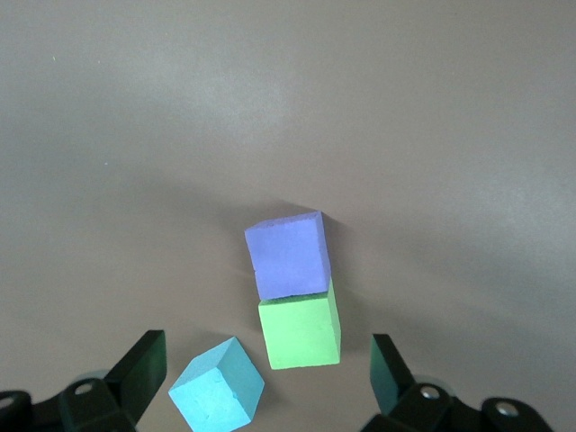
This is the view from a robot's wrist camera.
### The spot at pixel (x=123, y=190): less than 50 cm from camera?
yes

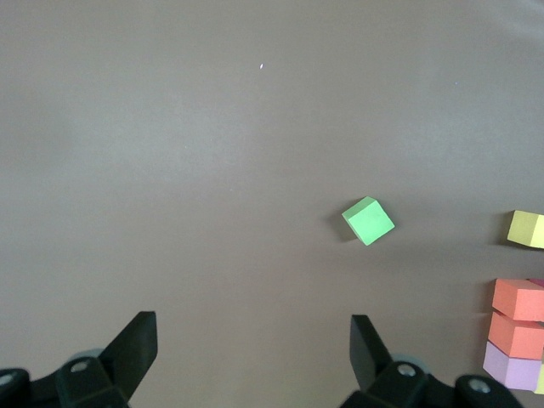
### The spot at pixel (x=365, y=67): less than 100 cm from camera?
yes

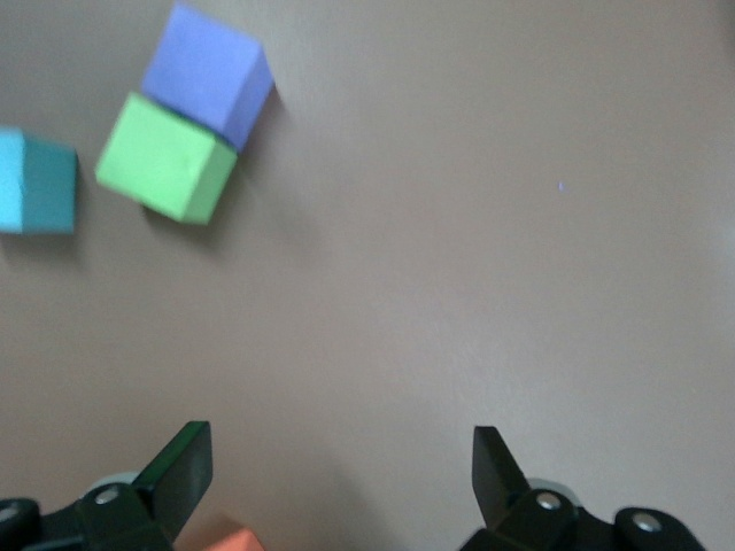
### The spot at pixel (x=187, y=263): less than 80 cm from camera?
yes

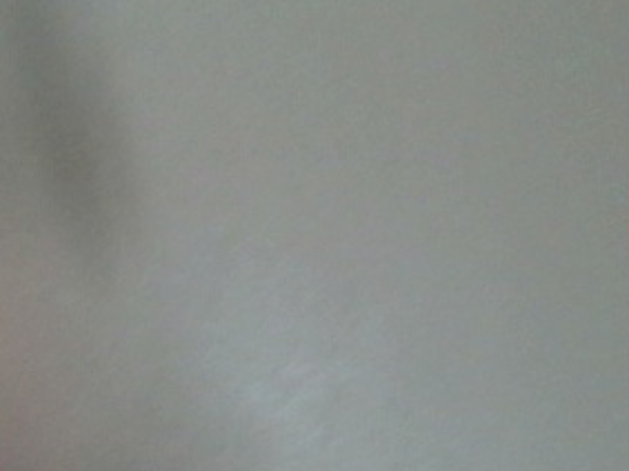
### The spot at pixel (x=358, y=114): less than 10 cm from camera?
no

